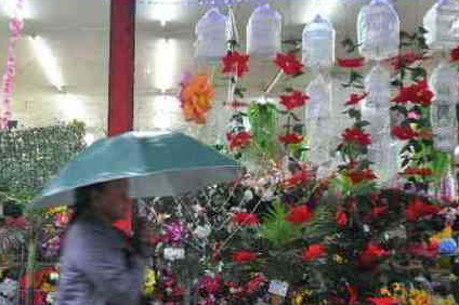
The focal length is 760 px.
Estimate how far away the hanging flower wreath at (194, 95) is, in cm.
547.7
